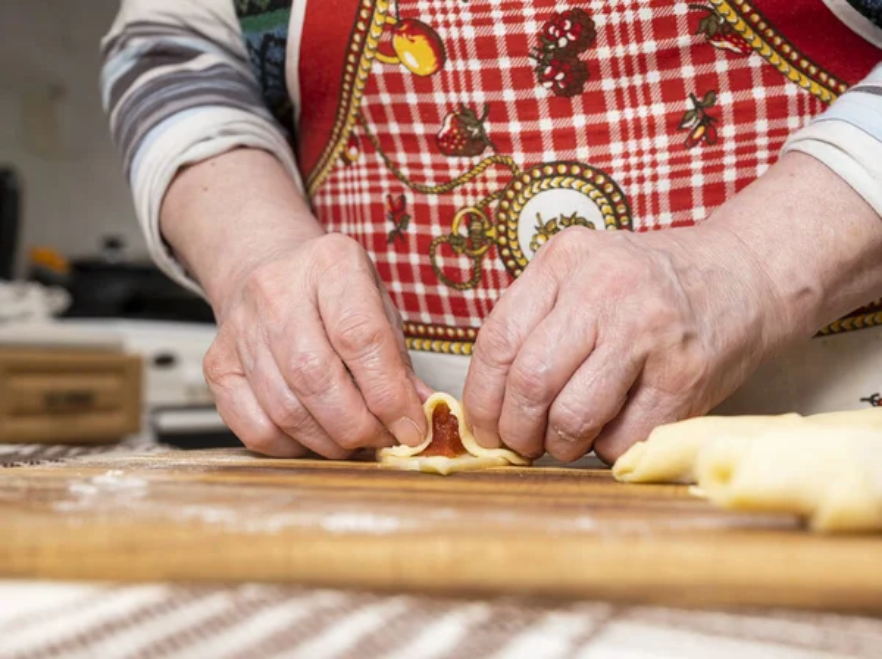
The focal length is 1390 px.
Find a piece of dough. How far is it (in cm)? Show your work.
Location: (446, 462)
Edge pixels: (381, 449), (528, 461)
Size in the image = √((528 - 381)² + (461 - 449)²) = 147 px
True size ≈ 6.8 cm
Depth = focal length · true size / size in the image = 1390 · 6.8 / 147 = 64.3 cm
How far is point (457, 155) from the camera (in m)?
0.715
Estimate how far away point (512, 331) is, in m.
0.606
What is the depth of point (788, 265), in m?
0.610
